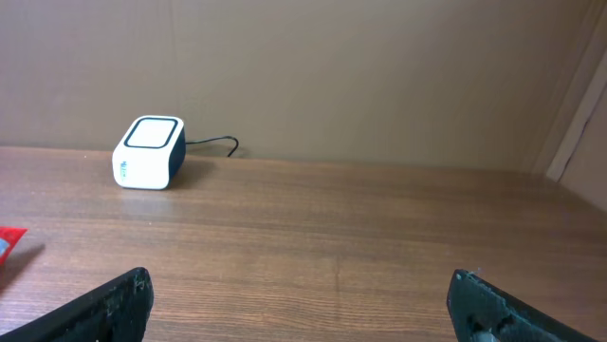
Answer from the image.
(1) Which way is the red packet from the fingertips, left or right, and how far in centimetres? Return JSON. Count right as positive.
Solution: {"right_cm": -31.8}
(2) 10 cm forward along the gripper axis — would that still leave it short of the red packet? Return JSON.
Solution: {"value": true}
